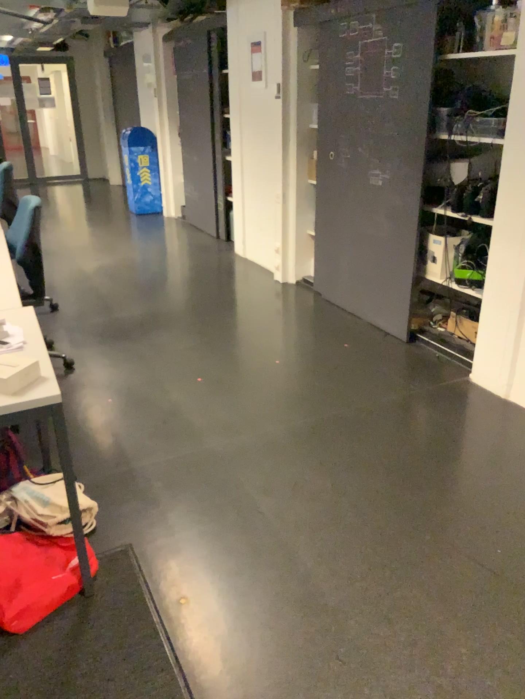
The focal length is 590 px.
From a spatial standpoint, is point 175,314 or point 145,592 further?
point 175,314

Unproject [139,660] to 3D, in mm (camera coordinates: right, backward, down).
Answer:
(-342, -1644, 897)

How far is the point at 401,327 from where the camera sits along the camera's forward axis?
3.70 meters

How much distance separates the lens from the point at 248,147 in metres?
4.96

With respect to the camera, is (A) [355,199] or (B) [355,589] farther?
(A) [355,199]

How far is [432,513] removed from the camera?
7.18 ft

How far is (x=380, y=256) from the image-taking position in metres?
3.75

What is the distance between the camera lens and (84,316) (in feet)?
13.9

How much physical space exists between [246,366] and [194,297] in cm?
131

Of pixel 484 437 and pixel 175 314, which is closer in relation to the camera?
pixel 484 437

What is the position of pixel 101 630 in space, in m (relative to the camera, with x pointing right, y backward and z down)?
(-0.47, -1.73, 0.85)

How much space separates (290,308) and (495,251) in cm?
170

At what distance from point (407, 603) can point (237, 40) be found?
426cm

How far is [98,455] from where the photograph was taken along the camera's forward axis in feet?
8.48

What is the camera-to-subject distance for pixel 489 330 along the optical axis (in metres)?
3.00

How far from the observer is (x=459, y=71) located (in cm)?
348

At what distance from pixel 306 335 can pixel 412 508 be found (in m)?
1.76

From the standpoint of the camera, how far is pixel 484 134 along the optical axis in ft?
9.96

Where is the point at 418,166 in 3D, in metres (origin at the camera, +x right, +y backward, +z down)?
(0.88, -3.30, -0.99)

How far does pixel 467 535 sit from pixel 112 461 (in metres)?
1.46

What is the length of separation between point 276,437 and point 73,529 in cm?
101

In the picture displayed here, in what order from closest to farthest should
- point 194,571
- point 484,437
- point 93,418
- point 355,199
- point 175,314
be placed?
point 194,571 → point 484,437 → point 93,418 → point 355,199 → point 175,314

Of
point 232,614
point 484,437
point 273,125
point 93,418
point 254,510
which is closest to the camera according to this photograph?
point 232,614
